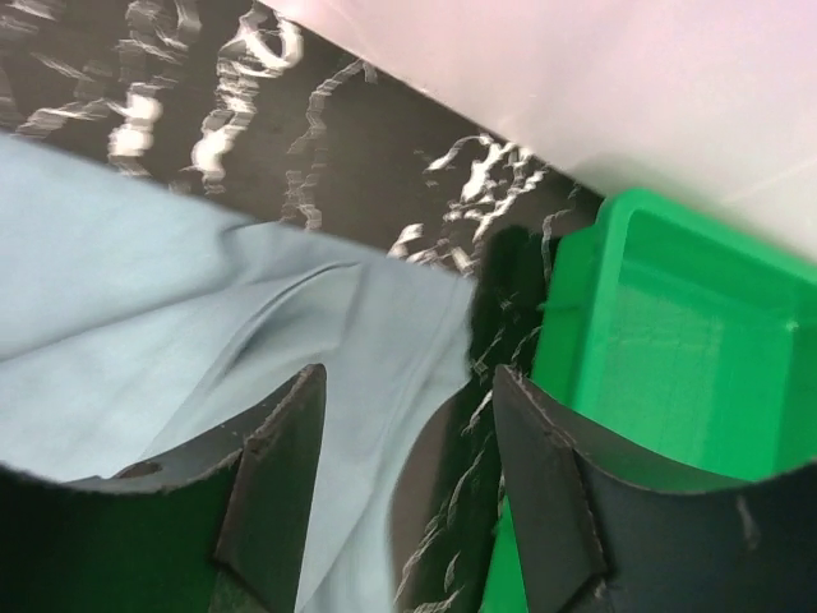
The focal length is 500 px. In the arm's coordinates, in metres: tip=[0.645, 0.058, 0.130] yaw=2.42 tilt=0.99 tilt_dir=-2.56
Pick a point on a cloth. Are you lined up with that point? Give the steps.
Cloth: pixel (157, 309)
Spot straight below the gripper: (332, 365)
Gap right in the image ≈ -0.079 m
Gap up in the image ≈ 0.026 m
Image right, in the arm's axes = (cos(yaw), sin(yaw)) = (cos(2.42), sin(2.42)) = (-0.751, 0.661)
Image up, in the arm's axes = (-sin(yaw), cos(yaw)) = (-0.661, -0.751)
Move = gap right × image right + gap up × image up = -0.079 × (-0.751, 0.661) + 0.026 × (-0.661, -0.751) = (0.042, -0.072) m
New position = tip + move = (0.645, 0.058) + (0.042, -0.072) = (0.687, -0.014) m
Distance to move = √(0.042² + (-0.072)²) = 0.083 m
Lined up (within 0.02 m)? 0.083 ≥ 0.02, so no
